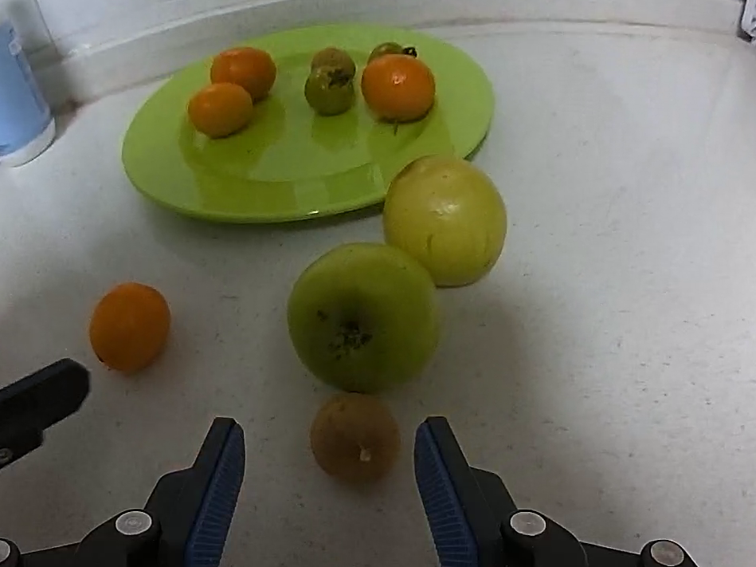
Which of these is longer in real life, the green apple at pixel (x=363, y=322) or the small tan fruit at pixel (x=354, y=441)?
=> The green apple
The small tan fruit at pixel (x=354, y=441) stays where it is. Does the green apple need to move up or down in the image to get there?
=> Down
